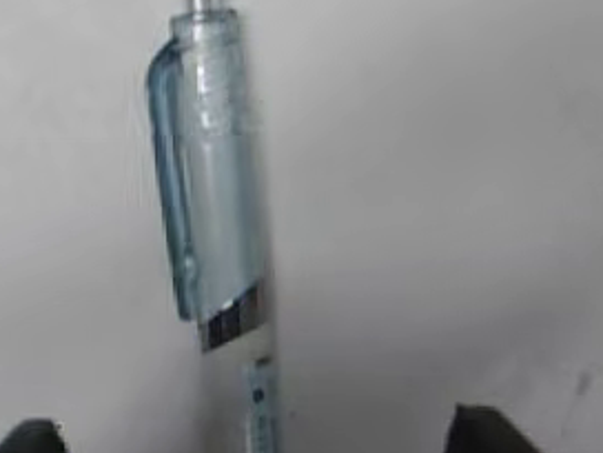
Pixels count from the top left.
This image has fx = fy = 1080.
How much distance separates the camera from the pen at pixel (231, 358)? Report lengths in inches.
6.4 in
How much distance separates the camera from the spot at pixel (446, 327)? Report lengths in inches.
6.4 in
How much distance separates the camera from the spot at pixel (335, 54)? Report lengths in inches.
6.2 in
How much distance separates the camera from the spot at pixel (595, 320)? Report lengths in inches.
6.4 in
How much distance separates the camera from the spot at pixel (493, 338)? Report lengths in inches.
6.4 in
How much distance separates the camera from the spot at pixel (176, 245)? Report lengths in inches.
6.4 in
